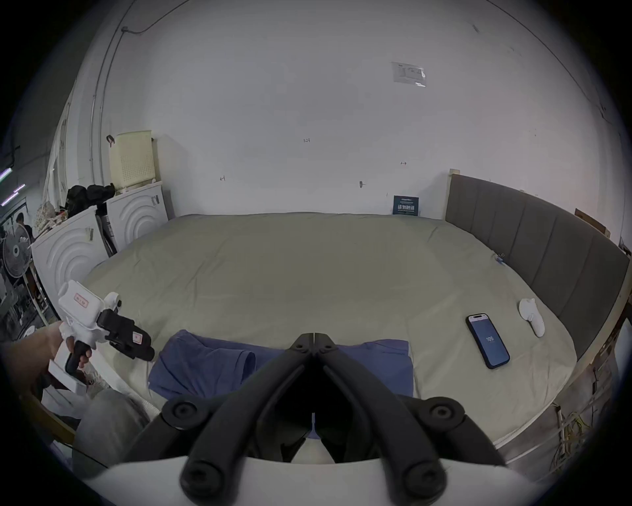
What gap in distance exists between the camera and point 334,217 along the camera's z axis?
1053 millimetres

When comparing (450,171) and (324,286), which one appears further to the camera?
(450,171)

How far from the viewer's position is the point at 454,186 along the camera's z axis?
88.6 cm

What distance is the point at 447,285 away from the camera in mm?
452

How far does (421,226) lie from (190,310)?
41.71 inches

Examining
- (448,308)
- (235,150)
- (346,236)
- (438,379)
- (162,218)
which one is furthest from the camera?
(162,218)

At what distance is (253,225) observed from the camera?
0.973 m

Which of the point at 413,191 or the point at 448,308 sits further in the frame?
the point at 413,191

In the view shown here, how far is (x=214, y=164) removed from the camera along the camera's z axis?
45.89 inches

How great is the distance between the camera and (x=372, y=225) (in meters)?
0.925

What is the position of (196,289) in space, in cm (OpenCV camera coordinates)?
(-35.5, 10.6, 47.3)

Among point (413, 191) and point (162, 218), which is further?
point (162, 218)

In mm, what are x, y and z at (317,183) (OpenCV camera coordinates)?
(10, -453, 1157)

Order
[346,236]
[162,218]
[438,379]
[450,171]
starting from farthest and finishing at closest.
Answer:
[162,218], [450,171], [346,236], [438,379]

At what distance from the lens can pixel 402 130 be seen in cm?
92.0

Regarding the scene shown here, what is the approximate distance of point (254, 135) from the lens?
3.438ft

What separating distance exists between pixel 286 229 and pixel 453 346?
806 mm

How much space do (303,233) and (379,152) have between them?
0.719 meters

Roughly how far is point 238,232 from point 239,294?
50.3 centimetres

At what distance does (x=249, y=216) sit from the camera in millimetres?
1163

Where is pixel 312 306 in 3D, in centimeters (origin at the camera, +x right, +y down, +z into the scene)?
(-0.9, 12.5, 42.5)

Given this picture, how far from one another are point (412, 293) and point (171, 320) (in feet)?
2.062

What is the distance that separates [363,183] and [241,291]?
38.91 inches
